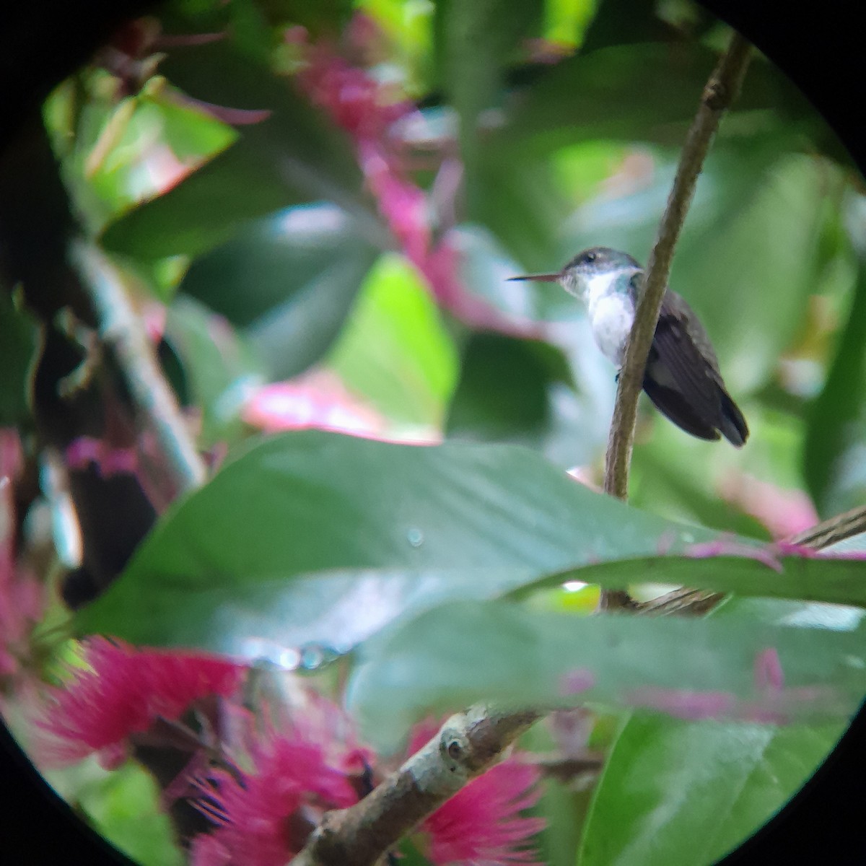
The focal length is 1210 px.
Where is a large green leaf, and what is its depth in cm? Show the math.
Location: (245, 163)
Endpoints: (110, 248), (317, 111)
Span in pixels = sqrt((317 - 110)^2 + (248 - 111)^2) = 248 px
Physical span ≈ 9.5 cm
Depth = focal length * physical span / span in pixels = 1210 * 9.5 / 248 = 46.4 cm
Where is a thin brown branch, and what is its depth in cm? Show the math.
Location: (662, 271)
Endpoints: (601, 605), (735, 33)
Span in pixels = sqrt((735 - 601)^2 + (605 - 33)^2) = 587 px
Physical span ≈ 17.2 cm
Depth = focal length * physical span / span in pixels = 1210 * 17.2 / 587 = 35.5 cm
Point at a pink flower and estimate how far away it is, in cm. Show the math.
Location: (125, 698)
Endpoints: (39, 736), (239, 665)
Span in pixels = sqrt((239 - 39)^2 + (736 - 665)^2) = 212 px
Physical span ≈ 6.6 cm
Depth = focal length * physical span / span in pixels = 1210 * 6.6 / 212 = 37.7 cm
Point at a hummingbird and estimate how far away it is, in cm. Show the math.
Location: (668, 351)
Endpoints: (575, 257), (743, 442)
Span in pixels = sqrt((743 - 575)^2 + (442 - 257)^2) = 250 px
Physical span ≈ 8.1 cm
Depth = focal length * physical span / span in pixels = 1210 * 8.1 / 250 = 39.2 cm
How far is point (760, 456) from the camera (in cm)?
45.7
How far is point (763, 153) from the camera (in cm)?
42.3
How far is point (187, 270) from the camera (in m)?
0.47
